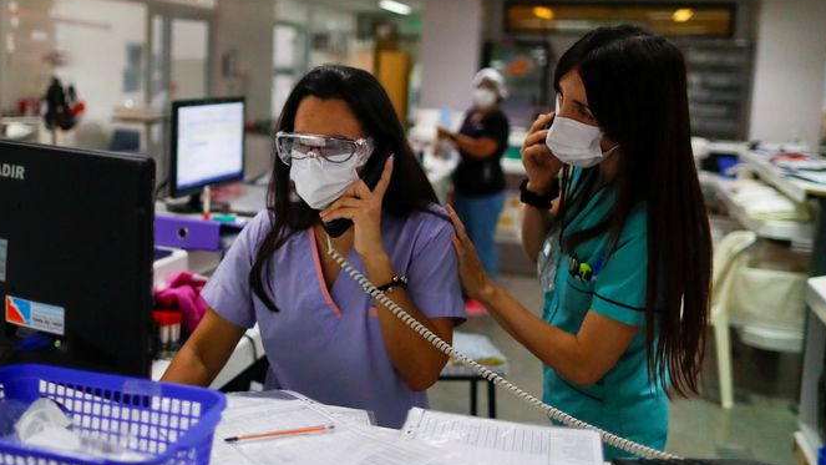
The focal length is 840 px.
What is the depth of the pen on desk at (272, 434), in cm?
130.9
